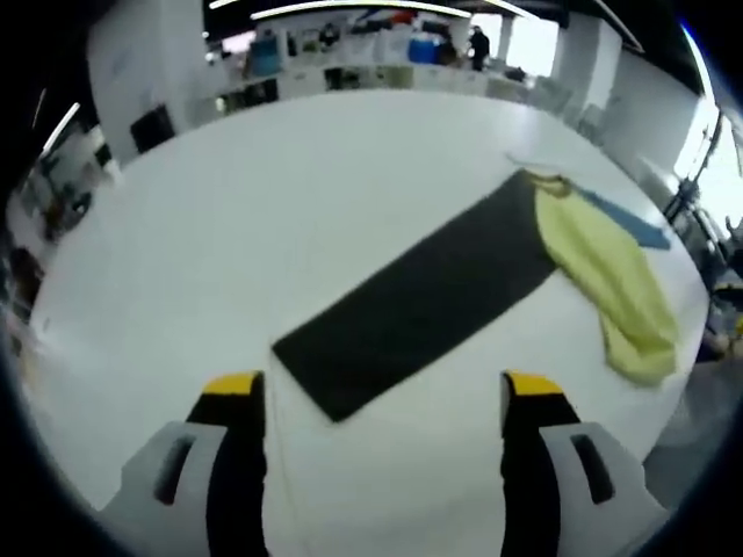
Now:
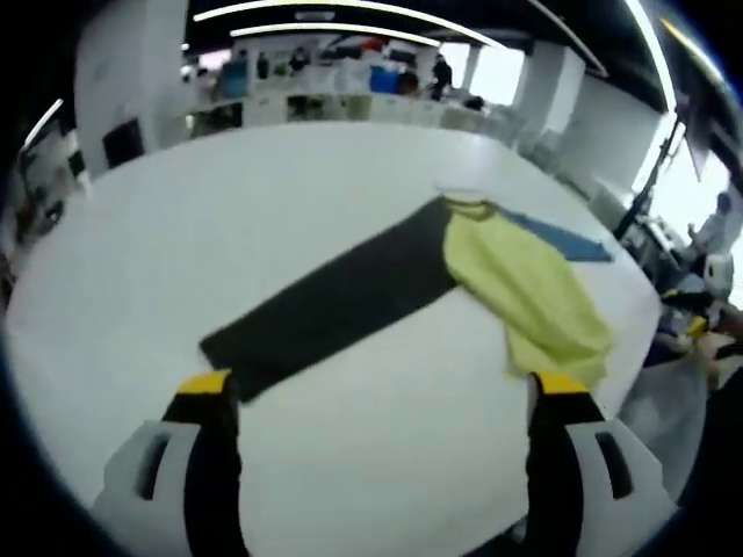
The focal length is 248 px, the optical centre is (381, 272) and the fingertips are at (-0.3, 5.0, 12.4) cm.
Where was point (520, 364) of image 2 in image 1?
[615, 356]
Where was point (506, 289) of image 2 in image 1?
[599, 274]
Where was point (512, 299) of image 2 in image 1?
[605, 286]
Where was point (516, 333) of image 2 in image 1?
[609, 323]
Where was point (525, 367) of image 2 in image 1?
[618, 359]
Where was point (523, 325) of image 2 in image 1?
[614, 314]
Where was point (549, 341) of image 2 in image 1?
[636, 332]
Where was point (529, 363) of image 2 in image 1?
[621, 355]
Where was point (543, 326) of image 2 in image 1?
[632, 316]
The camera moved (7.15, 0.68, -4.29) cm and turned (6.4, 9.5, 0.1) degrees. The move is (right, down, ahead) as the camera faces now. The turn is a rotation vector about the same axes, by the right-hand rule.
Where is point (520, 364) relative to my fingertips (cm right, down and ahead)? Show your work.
Match in image 1: (615, 356)
Lens distortion: too large to triangulate
Depth by eye ≈ 24.7 cm
Right of the camera ≈ 16.6 cm
Down from the camera ≈ 11.0 cm
Offset = (right, down, depth) − fingertips = (16.6, 11.0, 24.7) − (-0.3, 5.0, 12.4) = (16.9, 6.0, 12.3) cm
Between the fingers? no
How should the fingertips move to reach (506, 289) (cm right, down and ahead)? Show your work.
Match in image 1: (599, 274)
Lens distortion: too large to triangulate
Depth by eye ≈ 31.9 cm
Right of the camera ≈ 17.8 cm
Down from the camera ≈ 2.5 cm
Offset = (right, down, depth) − fingertips = (17.8, 2.5, 31.9) − (-0.3, 5.0, 12.4) = (18.1, -2.5, 19.5) cm
Between the fingers? no
